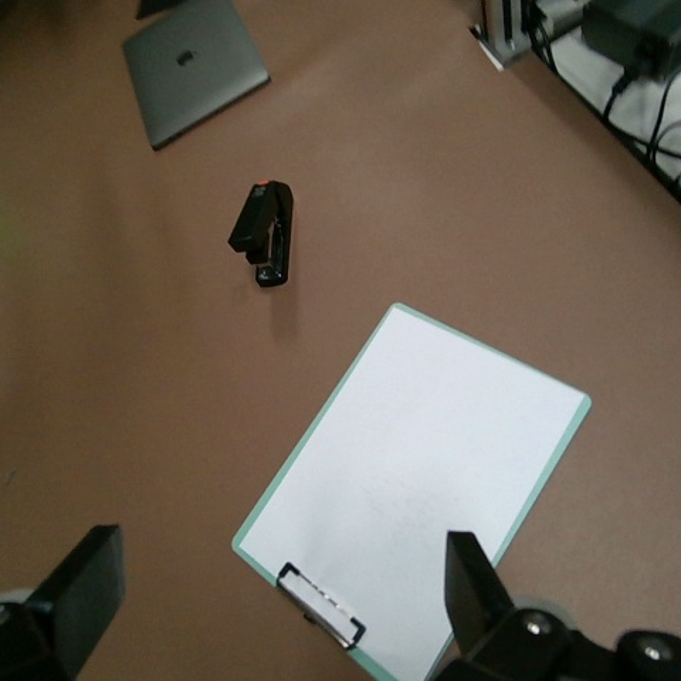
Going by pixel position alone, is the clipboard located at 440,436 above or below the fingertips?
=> Above
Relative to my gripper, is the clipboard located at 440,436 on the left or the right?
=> Right
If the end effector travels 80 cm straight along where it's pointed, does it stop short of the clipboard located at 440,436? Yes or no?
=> No
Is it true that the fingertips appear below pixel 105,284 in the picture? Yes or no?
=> Yes
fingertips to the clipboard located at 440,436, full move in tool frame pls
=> 12.5 cm right, then 7.2 cm down, then 35.7 cm forward
